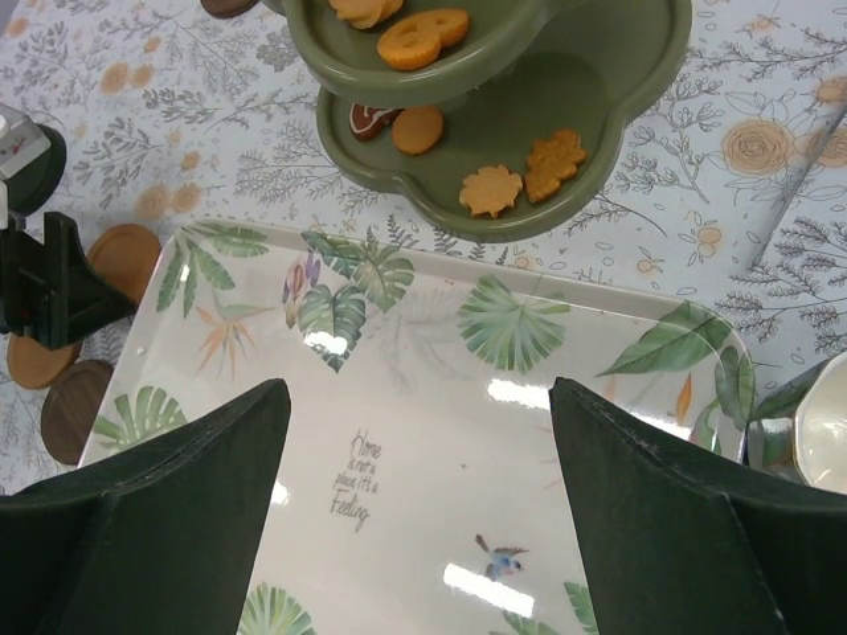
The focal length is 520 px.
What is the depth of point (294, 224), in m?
0.427
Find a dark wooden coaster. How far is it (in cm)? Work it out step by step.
Location: (72, 404)
Endpoints: (52, 456), (88, 361)
Size in pixels = sqrt((88 - 52)**2 + (456 - 361)**2) = 102 px
Actual size ~ 8.5 cm
Depth = focal length * actual size / size in pixels = 520 * 8.5 / 102 = 43.3 cm
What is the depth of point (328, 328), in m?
0.384
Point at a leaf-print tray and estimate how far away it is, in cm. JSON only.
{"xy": [418, 516], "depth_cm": 32.9}
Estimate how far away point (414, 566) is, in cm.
32.2
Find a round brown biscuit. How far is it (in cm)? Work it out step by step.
Location: (418, 126)
Endpoints: (391, 133), (443, 128)
Size in pixels = sqrt((443 - 391)**2 + (133 - 128)**2) = 52 px
Actual size ~ 4.1 cm
Depth = focal length * actual size / size in pixels = 520 * 4.1 / 52 = 41.0 cm
